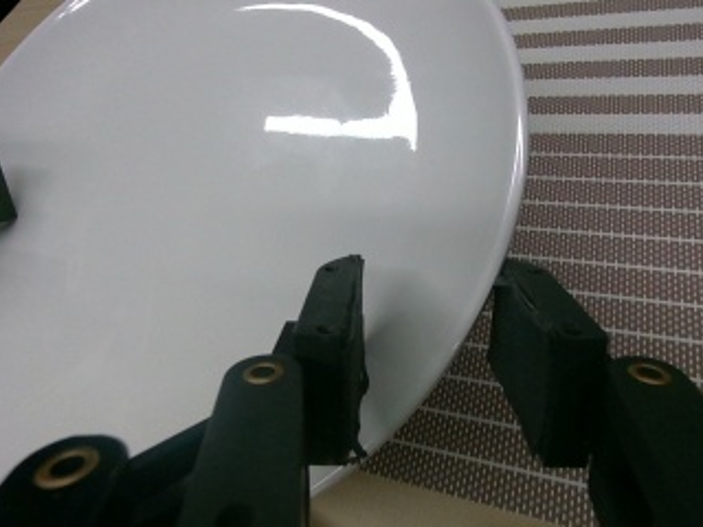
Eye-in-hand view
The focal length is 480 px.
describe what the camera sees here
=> A dark two-fingered gripper is positioned around the rim of a glossy white plate, which sits partly on a brown and white striped woven mat.
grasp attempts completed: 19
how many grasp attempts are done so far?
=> 19 grasp attempts
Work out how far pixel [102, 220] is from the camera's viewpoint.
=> 168 mm
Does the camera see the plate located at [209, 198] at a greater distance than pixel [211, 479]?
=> Yes
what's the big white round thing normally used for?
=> Serving or holding food
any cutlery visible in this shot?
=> No, there's no cutlery in view.
